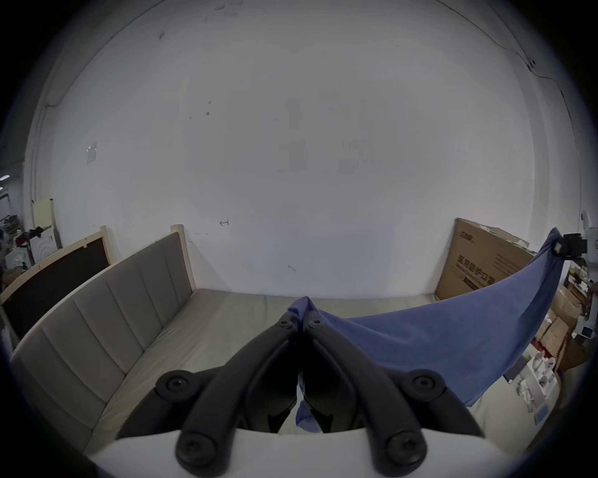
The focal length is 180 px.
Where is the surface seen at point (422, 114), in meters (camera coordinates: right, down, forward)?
(0.605, -0.621, 0.585)

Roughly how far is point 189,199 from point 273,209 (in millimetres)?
448

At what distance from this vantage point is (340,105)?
61.4cm

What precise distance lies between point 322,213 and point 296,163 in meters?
0.247

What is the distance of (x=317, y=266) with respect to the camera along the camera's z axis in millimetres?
866

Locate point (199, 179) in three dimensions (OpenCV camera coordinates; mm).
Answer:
(-486, -292, 741)

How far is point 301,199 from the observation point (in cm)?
76.4

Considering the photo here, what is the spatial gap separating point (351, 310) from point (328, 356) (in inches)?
32.97

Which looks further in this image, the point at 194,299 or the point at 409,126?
the point at 194,299

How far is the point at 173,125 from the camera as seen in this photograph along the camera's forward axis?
64.0 cm

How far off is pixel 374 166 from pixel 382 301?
0.696m

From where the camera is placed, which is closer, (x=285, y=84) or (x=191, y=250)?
(x=285, y=84)

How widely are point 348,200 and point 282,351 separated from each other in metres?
0.756

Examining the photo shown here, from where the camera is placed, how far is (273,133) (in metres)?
0.669

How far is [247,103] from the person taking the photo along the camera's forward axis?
619 mm

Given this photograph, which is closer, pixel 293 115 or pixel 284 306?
pixel 293 115

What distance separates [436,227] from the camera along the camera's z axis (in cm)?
77.5

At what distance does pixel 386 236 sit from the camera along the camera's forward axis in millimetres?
802

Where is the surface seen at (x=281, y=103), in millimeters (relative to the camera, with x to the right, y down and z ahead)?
(-78, -595, 620)

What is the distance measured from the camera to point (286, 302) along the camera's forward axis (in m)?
0.859

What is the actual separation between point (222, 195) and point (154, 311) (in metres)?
0.616
